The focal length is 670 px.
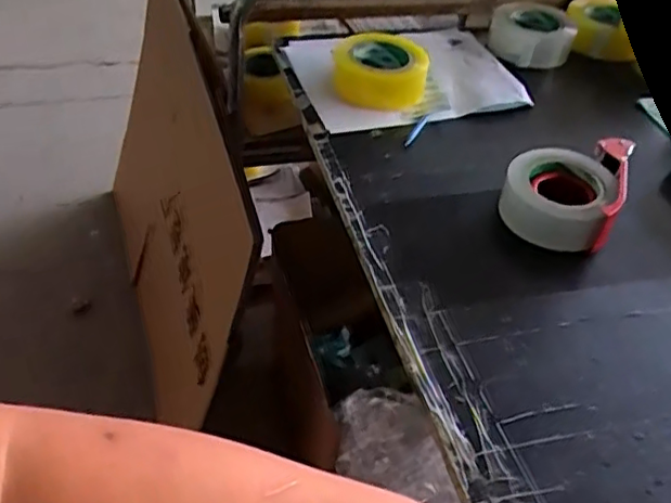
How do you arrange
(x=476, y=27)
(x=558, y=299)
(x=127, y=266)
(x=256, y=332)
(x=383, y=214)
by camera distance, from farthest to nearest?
(x=127, y=266)
(x=256, y=332)
(x=476, y=27)
(x=383, y=214)
(x=558, y=299)

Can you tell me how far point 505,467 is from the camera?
520 millimetres

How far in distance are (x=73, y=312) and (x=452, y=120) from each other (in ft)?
3.817

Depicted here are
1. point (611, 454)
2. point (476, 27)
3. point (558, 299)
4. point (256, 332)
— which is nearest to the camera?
point (611, 454)

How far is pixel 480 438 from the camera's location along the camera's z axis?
53.5 centimetres

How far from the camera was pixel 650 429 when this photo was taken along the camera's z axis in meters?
0.559

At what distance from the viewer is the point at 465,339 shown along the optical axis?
0.610 meters

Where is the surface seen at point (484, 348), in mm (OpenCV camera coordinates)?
(134, 88, 603)

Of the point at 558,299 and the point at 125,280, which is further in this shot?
the point at 125,280

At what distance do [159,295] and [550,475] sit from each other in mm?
1254

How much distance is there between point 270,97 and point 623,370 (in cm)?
78.2

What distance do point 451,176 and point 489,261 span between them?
5.45 inches

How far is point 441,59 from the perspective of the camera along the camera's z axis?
3.147ft

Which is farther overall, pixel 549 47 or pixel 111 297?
pixel 111 297

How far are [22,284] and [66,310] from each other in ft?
0.392

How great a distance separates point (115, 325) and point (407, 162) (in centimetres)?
112.1

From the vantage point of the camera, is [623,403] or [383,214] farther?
[383,214]

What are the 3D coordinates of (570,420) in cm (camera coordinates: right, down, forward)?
(19.5, 14.0, 55.5)

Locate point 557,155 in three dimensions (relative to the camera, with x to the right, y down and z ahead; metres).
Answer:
(0.249, -0.108, 0.749)

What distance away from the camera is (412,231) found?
703mm

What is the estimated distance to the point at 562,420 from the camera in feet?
1.817

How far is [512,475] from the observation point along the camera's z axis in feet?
1.695

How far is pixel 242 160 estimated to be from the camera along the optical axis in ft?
3.765
